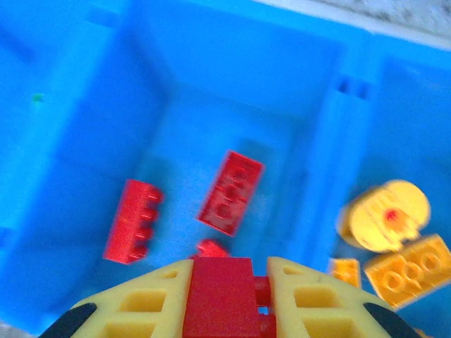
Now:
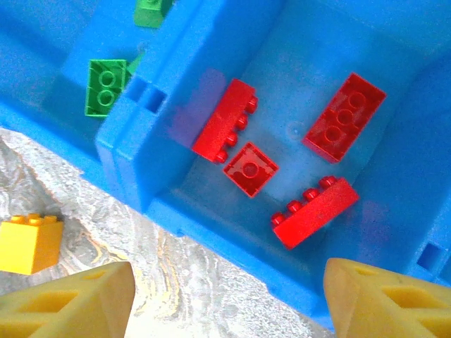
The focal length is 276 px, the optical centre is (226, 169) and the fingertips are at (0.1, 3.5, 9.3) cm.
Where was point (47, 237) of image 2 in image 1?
out of view
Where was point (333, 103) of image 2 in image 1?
[218, 182]
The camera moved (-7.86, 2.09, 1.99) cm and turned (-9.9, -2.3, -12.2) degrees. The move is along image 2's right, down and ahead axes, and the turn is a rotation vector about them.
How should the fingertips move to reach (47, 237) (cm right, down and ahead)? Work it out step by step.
Same point in image 1: out of view, so can't triangulate
Depth ≈ 22.9 cm
Right of the camera ≈ -15.1 cm
Down from the camera ≈ 5.7 cm
From the fingertips = (right, down, depth) − fingertips = (-15.1, 5.7, 22.9) − (0.1, 3.5, 9.3) = (-15.2, 2.2, 13.6) cm
Between the fingers? no
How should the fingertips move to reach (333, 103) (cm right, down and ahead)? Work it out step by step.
Same point in image 1: (218, 182)
Lens distortion: small
With the camera's turn undone = (218, 182) rotated by (9.9, 2.3, 12.2) degrees = (232, 134)
Disparity in x = 232 − 333 = -101 px
Pixels from centre = 232 − 226 = 6 px
Depth = (focal length × move right − pixels from centre × move ahead) ÷ disparity = (276 × (-7.86) − 6 × 1.99) ÷ (-101) = (-2169.36 − 11.94) ÷ (-101) = -2181.3 ÷ (-101) = 21.6 cm
Right of the camera = (x − centre x) × depth ÷ focal length = (333 − 226) × 21.6 ÷ 276 = 8.4 cm
Down from the camera = (y − centre y) × depth ÷ focal length = (103 − 169) × 21.6 ÷ 276 = -5.2 cm
From the fingertips = (right, down, depth) − fingertips = (8.4, -5.2, 21.6) − (0.1, 3.5, 9.3) = (8.3, -8.7, 12.3) cm
Between the fingers? no
